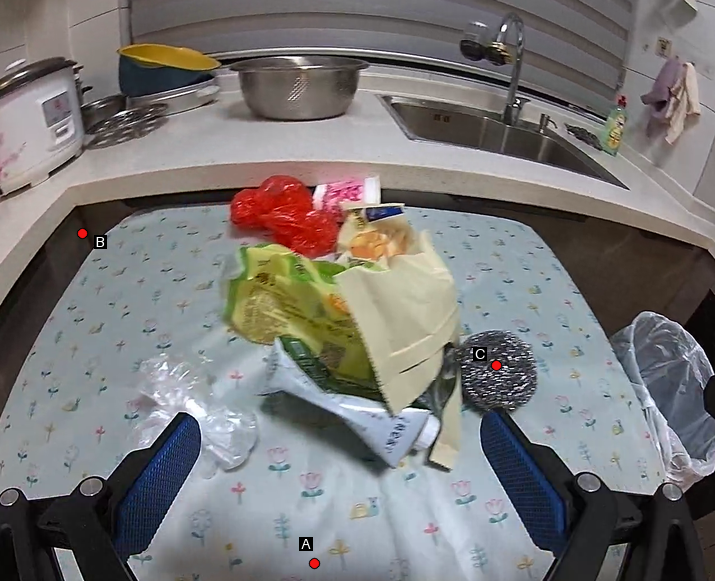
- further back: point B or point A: point B
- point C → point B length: 639mm
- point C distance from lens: 255mm
